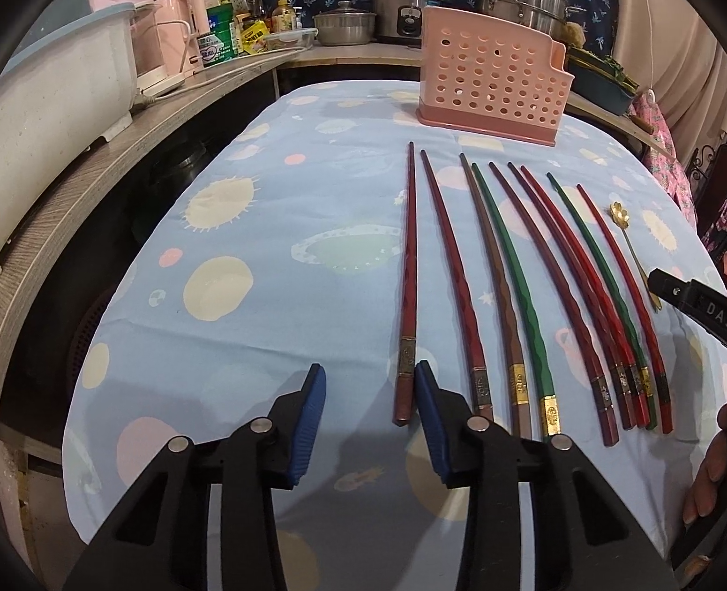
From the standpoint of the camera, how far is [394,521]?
89mm

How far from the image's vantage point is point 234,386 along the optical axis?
0.402ft

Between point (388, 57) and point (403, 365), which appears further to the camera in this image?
point (388, 57)

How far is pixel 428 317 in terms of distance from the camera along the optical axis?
0.141 metres

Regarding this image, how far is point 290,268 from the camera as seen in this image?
6.37 inches

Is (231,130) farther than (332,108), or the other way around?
(231,130)

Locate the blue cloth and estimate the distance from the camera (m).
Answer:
(274, 282), 0.156 m

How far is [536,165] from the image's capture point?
0.232 meters

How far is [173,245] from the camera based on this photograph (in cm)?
18.0

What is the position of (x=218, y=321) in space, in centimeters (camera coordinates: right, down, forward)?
(-7.9, 1.4, 14.3)

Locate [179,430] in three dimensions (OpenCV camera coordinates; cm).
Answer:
(-8.9, 6.5, 10.8)

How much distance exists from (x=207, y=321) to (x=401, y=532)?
141 mm

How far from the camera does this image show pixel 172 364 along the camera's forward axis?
12.7 centimetres

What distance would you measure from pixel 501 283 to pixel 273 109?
38.1cm

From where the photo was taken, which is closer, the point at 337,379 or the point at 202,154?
the point at 337,379

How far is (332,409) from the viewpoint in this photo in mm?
117

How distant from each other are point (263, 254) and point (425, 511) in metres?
0.161

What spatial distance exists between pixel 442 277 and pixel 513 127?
255mm
